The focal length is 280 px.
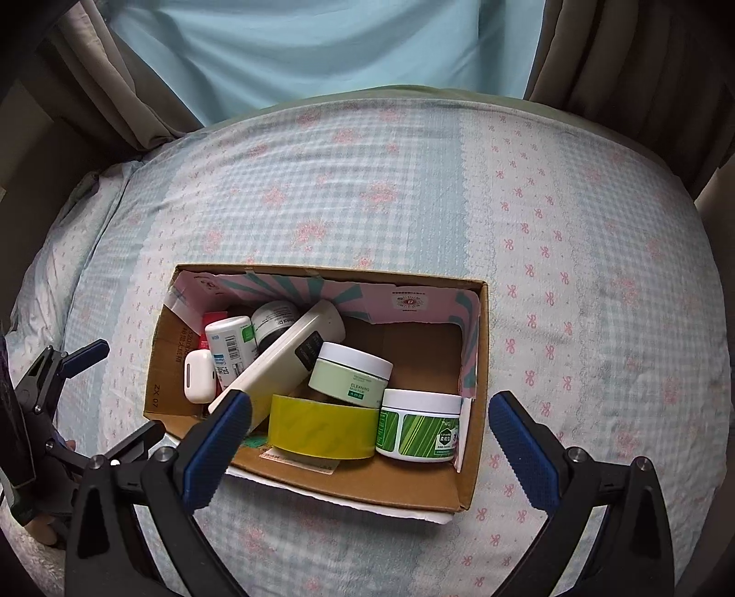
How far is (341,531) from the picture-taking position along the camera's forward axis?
23.5 cm

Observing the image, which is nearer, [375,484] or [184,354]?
[375,484]

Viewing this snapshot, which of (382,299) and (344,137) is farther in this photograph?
(344,137)

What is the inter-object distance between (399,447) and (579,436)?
210mm

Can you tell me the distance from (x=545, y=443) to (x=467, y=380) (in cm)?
13.9

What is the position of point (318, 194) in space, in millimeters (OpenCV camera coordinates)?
(-72, -174, 379)

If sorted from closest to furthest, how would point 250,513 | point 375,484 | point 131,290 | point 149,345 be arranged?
point 375,484, point 250,513, point 149,345, point 131,290

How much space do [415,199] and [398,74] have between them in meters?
0.57

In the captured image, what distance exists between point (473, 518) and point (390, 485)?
0.427ft

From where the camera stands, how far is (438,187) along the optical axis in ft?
1.14

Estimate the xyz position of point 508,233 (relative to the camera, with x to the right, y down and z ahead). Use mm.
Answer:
(173, -99, 306)

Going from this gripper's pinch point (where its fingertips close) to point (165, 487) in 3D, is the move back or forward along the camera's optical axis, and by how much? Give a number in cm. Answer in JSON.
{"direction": "back", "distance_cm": 7.5}

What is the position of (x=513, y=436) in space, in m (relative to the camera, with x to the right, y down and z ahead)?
(0.057, 0.047, 0.092)

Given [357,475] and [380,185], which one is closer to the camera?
[357,475]

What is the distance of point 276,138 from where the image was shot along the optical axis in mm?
446

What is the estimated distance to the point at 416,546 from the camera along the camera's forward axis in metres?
0.22

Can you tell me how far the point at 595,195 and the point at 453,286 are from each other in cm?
34.4

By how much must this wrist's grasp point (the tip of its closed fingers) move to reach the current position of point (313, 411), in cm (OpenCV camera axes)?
(-4.1, 3.6, 7.0)

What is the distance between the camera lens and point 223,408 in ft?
0.31

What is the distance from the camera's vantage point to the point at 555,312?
10.53 inches

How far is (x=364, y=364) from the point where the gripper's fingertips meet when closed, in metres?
0.10

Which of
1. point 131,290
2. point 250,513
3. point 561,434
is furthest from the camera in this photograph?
point 131,290

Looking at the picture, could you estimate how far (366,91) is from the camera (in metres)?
0.45

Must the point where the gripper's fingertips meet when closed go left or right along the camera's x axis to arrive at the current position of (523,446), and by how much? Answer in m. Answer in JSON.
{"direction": "right", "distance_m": 0.056}

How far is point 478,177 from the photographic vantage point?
0.34 m

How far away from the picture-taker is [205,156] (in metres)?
0.49

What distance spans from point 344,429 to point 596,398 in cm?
27.7
